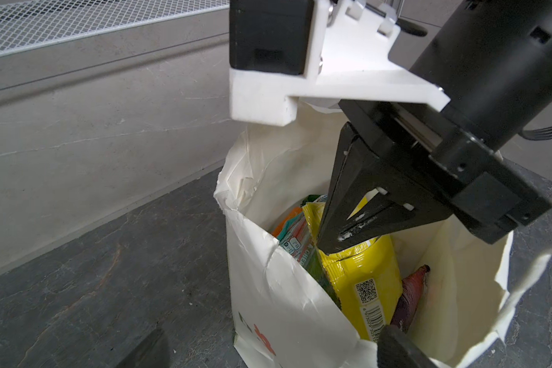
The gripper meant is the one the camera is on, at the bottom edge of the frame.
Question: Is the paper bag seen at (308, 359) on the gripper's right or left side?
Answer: Right.

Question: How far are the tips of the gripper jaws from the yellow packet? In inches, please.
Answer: 5.3 inches.

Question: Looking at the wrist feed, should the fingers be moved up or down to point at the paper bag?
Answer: Down.

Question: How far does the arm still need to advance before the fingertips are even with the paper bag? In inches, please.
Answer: 1.4 inches.

